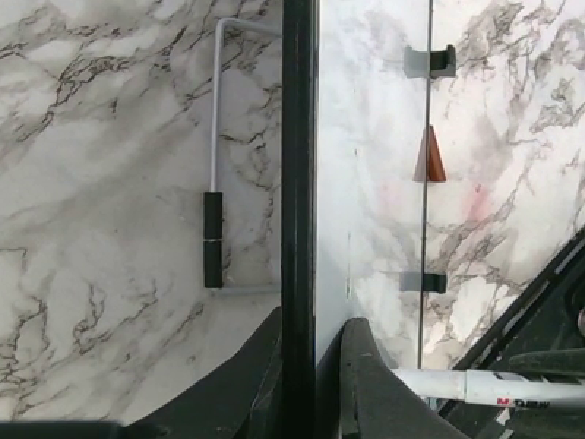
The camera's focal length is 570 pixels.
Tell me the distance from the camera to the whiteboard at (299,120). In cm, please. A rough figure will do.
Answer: 10
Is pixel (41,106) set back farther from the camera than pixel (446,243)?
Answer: No
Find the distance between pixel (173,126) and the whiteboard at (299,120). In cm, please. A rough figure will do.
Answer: 23
